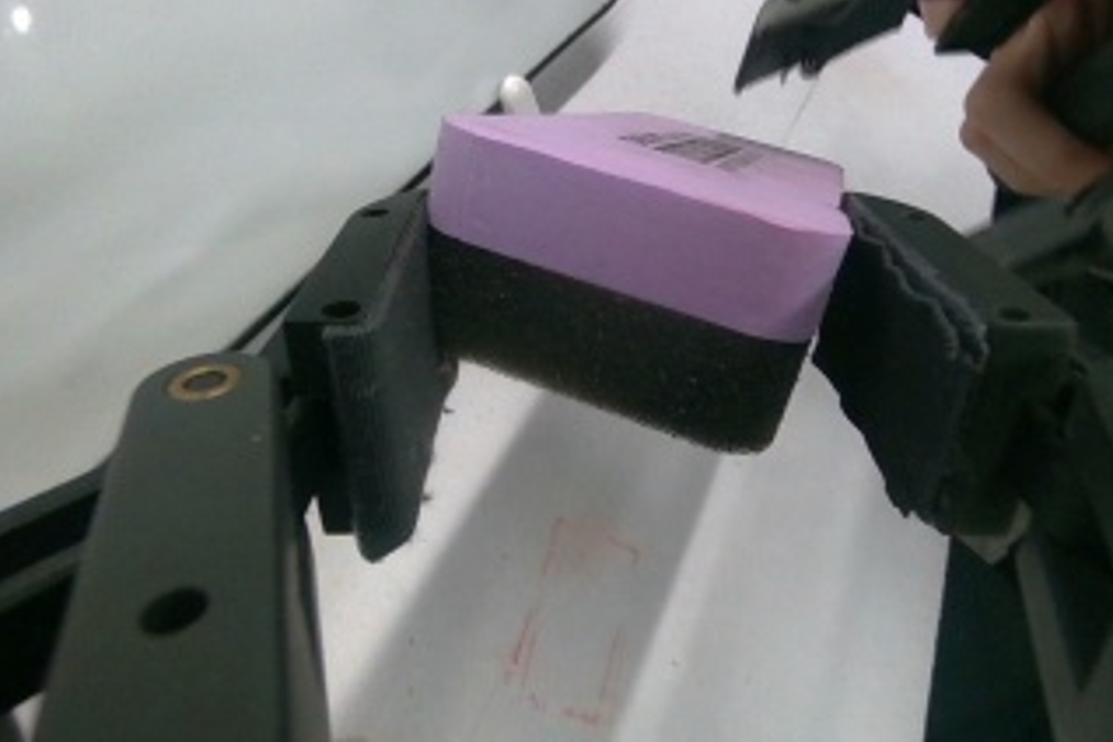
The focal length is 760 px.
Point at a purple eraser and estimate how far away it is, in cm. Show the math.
Pixel: (684, 215)
Endpoints: (439, 153), (837, 262)
Size in the image = sqrt((837 - 439)^2 + (262 - 153)^2) = 413 px
Real size: about 5.3 cm
Distance = focal length * real size / size in the image = 760 * 5.3 / 413 = 9.8 cm
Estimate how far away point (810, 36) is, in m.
0.161
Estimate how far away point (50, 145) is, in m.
0.126
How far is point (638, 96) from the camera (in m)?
0.308
